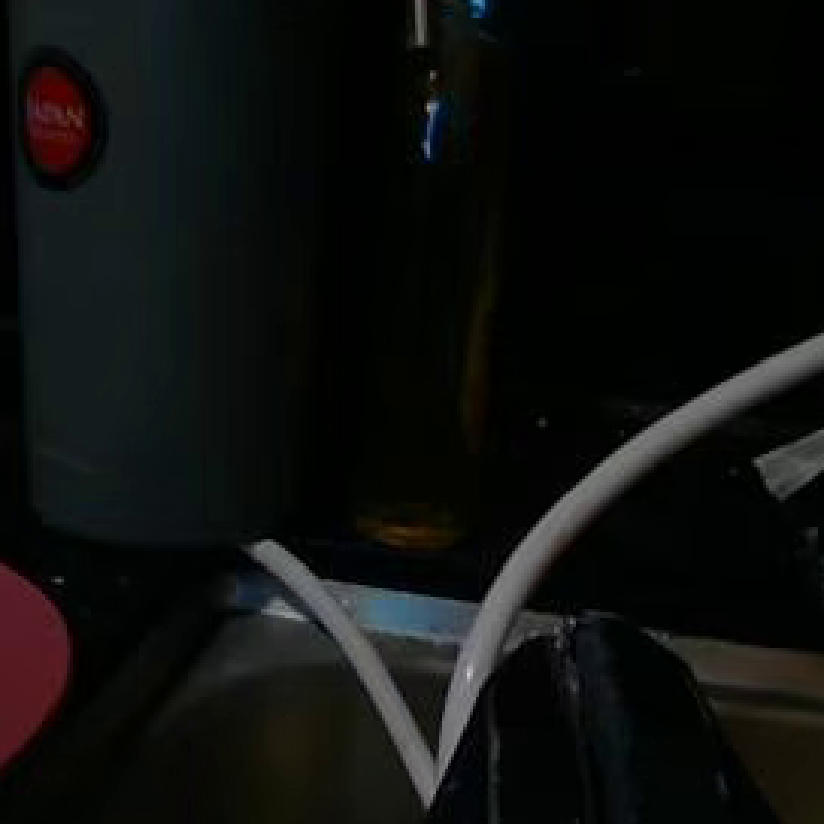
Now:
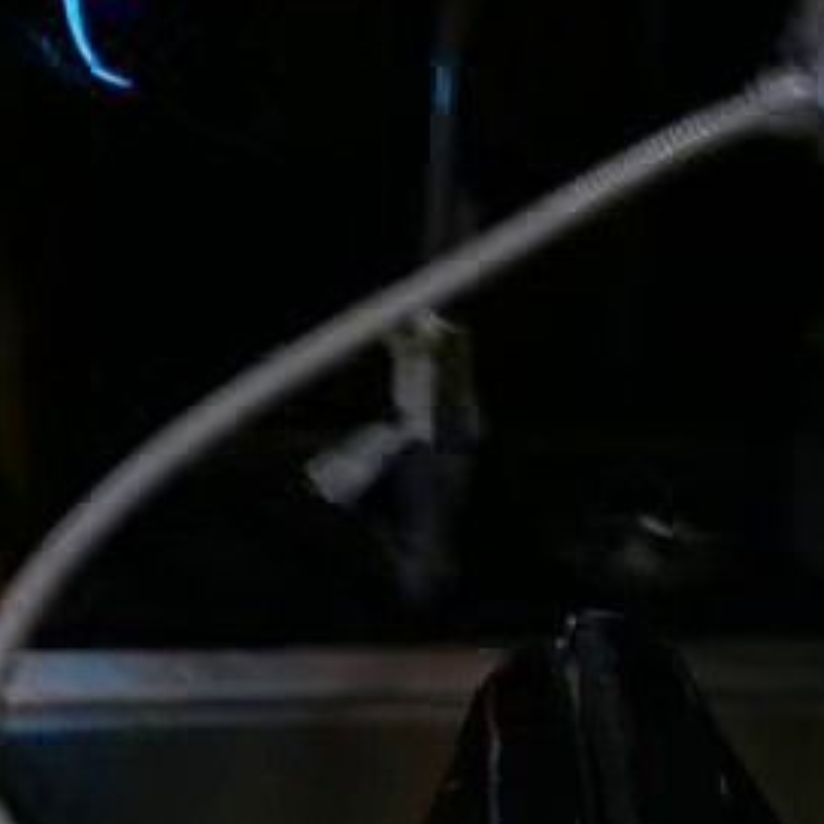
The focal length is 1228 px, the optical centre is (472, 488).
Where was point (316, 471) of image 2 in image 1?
[764, 461]
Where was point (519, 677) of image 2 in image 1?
on the gripper
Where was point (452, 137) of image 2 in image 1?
out of view
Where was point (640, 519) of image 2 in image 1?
out of view
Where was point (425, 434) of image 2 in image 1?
out of view
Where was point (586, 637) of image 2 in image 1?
on the gripper
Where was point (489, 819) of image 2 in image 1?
on the gripper
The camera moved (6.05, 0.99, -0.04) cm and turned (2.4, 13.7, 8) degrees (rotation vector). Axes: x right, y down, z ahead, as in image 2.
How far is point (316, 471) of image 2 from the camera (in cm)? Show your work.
Match in image 1: (764, 461)
Lens distortion: small
Corrected for the turn = (764, 461) rotated by (-2.4, -13.7, -8) degrees = (463, 493)
Shift in x = 463 − 316 = 147 px
Pixels from centre = 463 − 472 = -9 px
Depth = (focal length × move right − pixels from centre × move ahead) ÷ shift = (1228 × 6.05 − (-9) × (-0.04)) ÷ 147 = (7429.4 − 0.36) ÷ 147 = 7429.04 ÷ 147 = 50.5 cm
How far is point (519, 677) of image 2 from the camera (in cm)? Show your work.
Match in image 1: it moves with the camera, so can't triangulate
Depth by eye ≈ 9.2 cm
